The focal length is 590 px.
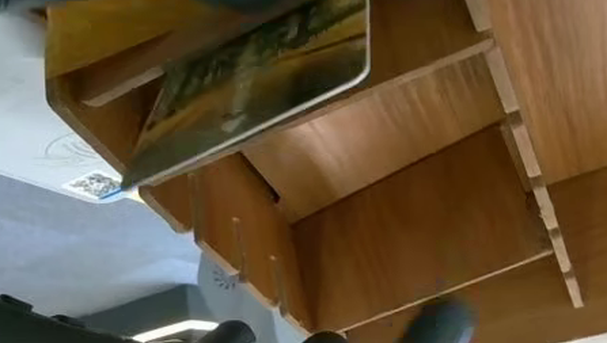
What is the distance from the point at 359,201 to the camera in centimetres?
24.0

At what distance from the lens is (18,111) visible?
21.4cm

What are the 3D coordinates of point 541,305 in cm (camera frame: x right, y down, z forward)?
(9.4, 5.3, 22.5)

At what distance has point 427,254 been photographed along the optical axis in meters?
0.218

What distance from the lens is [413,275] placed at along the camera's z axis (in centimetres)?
21.8

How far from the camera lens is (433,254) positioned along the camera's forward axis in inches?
8.52

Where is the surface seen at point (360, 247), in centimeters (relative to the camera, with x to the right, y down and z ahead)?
(2.3, 3.1, 23.3)

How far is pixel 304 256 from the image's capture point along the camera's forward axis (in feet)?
0.803

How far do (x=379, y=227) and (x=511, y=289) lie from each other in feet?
0.197

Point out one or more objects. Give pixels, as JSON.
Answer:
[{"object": "picture-printed card", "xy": [262, 76]}]

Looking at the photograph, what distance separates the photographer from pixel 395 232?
228 mm

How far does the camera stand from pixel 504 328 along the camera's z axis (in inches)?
9.05
